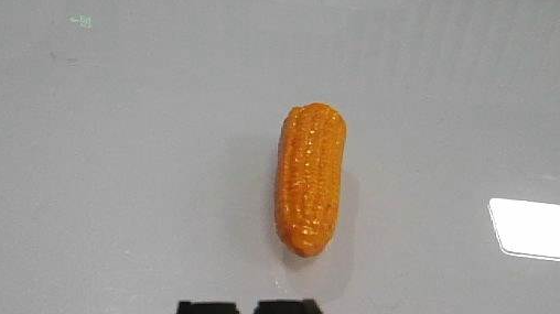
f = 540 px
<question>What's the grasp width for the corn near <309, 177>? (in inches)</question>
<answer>Best guess: 1.6 inches.</answer>
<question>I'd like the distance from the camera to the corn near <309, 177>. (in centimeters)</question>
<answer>About 33.0 centimeters from the camera.</answer>
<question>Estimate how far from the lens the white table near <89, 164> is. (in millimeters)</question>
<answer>390 millimeters from the camera.</answer>
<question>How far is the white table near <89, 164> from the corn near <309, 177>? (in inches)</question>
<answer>I'd say 6.4 inches.</answer>
